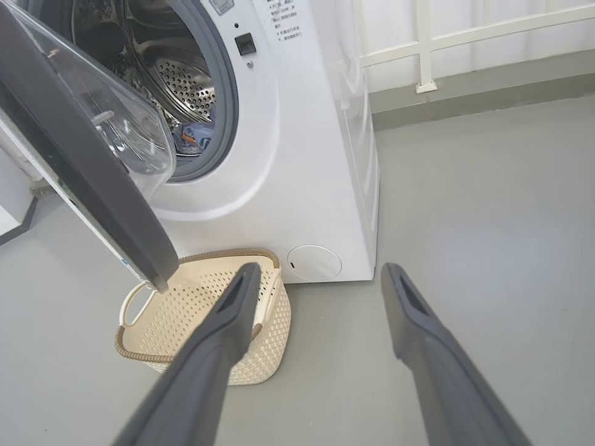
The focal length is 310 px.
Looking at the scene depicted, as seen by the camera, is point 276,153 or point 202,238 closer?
point 276,153

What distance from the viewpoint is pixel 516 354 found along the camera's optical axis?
0.400 meters

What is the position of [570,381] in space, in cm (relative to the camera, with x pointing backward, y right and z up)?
(-35.6, 34.5, -20.1)

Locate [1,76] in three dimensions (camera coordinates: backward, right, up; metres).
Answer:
(-0.159, -0.158, 0.078)

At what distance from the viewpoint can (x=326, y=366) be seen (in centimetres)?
48.0

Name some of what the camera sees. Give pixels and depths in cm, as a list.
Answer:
- white railing [423, 49]: 91.6 cm
- door [70, 142]: 19.3 cm
- machine [311, 155]: 42.2 cm

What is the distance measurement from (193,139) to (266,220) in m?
0.212

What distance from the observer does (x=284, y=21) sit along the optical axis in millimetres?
325

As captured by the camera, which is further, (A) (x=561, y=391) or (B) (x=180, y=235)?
(B) (x=180, y=235)

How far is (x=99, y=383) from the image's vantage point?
0.611 m

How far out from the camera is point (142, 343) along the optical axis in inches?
21.29

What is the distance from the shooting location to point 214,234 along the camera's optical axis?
1.890ft

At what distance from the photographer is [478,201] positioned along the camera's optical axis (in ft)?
2.165

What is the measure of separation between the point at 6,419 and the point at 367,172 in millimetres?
887

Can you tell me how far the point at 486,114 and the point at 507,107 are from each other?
71mm

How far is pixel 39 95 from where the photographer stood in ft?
0.577

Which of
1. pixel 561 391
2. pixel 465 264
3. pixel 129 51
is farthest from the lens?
pixel 129 51

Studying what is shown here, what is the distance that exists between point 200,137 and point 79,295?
2.094 ft
